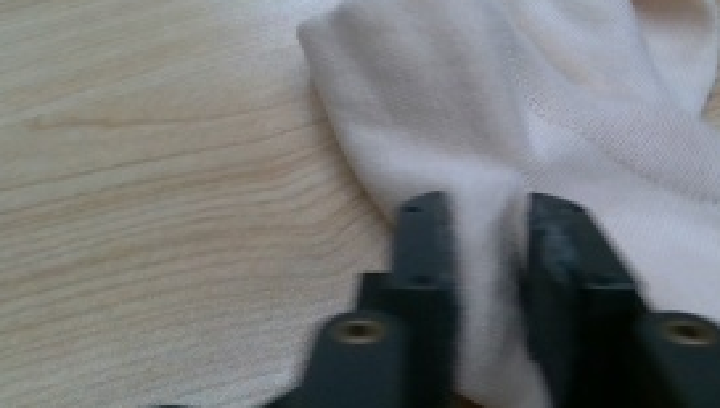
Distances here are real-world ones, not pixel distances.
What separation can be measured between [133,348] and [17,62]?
0.264 ft

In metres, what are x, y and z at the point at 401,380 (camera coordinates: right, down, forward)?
(0.005, 0.019, 0.061)

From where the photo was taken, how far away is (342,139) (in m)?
0.115

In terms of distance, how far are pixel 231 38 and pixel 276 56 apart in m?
0.013

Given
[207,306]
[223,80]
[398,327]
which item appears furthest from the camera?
[223,80]

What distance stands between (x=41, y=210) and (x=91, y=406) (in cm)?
4.4

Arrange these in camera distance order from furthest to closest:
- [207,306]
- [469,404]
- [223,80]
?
[223,80]
[207,306]
[469,404]

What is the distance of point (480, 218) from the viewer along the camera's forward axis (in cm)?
9.4

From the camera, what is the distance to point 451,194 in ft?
0.317

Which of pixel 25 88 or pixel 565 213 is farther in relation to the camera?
pixel 25 88

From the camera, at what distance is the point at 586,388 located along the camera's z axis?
0.071 metres

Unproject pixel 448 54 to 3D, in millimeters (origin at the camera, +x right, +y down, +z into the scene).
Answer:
(16, -26, 102)

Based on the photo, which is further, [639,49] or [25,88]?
[25,88]

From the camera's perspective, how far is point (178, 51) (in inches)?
5.78

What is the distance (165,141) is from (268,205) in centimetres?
2.9

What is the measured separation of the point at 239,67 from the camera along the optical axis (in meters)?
0.143

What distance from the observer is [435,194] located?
0.096m

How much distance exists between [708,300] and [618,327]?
33 millimetres

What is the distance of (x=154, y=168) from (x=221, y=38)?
0.130 ft

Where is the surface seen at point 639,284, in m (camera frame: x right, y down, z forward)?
(0.035, 0.010, 0.068)

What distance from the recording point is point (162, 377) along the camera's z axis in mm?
105

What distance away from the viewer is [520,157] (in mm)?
99
